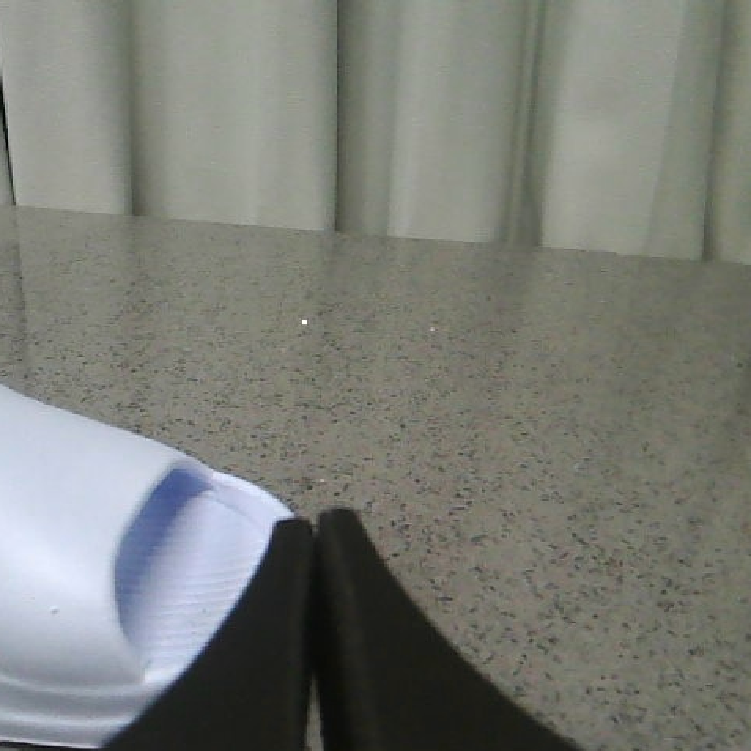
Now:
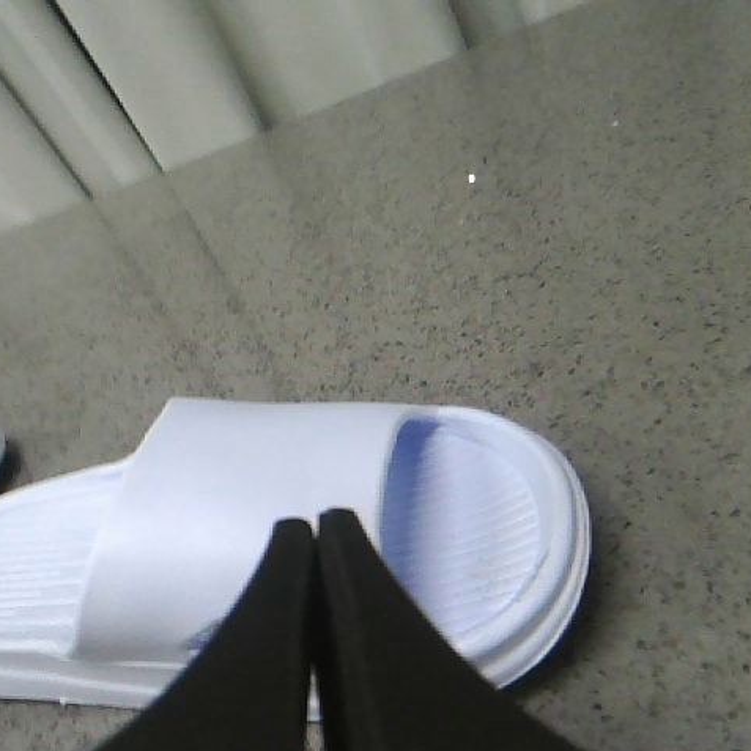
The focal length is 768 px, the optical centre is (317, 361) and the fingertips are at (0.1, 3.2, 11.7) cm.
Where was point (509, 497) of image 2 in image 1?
[251, 564]
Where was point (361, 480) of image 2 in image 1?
[113, 508]
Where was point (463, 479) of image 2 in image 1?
[212, 541]
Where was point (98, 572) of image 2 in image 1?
out of view
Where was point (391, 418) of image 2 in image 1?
[164, 459]
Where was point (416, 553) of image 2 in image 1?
[142, 594]
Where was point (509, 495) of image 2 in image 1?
[252, 562]
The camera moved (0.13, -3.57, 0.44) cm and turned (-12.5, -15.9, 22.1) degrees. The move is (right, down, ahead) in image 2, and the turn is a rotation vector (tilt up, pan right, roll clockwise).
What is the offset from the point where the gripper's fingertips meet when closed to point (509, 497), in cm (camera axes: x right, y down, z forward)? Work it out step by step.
Match in image 1: (251, 564)
Lens distortion: small
Without the rotation = (251, 564) rotated by (12.5, 15.9, -22.1) degrees = (510, 367)
Parallax in y = 367 - 497 = -130 px
Pixels from centre = 367 - 361 = 6 px
Depth = (focal length × move down - pixels from centre × move ahead) / parallax = (768 × (-3.57) - 6 × 0.44) / (-130) = (-2741.76 - 2.64) / (-130) = -2744.4 / (-130) = 21.1 cm
Right of the camera = (x - centre x) × depth / focal length = (509 - 317) × 21.1 / 768 = 5.3 cm
Down from the camera = (y - centre y) × depth / focal length = (497 - 361) × 21.1 / 768 = 3.7 cm
Offset = (right, down, depth) - fingertips = (5.3, 3.7, 21.1) - (0.1, 3.2, 11.7) = (5.2, 0.5, 9.4) cm
Between the fingers? no
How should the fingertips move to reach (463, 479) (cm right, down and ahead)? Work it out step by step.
Match in image 1: (212, 541)
Lens distortion: small
Without the rotation = (212, 541) rotated by (12.5, 15.9, -22.1) degrees = (465, 359)
Parallax in y = 359 - 479 = -120 px
Pixels from centre = 359 - 361 = -2 px
Depth = (focal length × move down - pixels from centre × move ahead) / parallax = (768 × (-3.57) - (-2) × 0.44) / (-120) = (-2741.76 - (-0.88)) / (-120) = -2740.88 / (-120) = 22.8 cm
Right of the camera = (x - centre x) × depth / focal length = (463 - 317) × 22.8 / 768 = 4.3 cm
Down from the camera = (y - centre y) × depth / focal length = (479 - 361) × 22.8 / 768 = 3.5 cm
Offset = (right, down, depth) - fingertips = (4.3, 3.5, 22.8) - (0.1, 3.2, 11.7) = (4.2, 0.3, 11.1) cm
Between the fingers? no
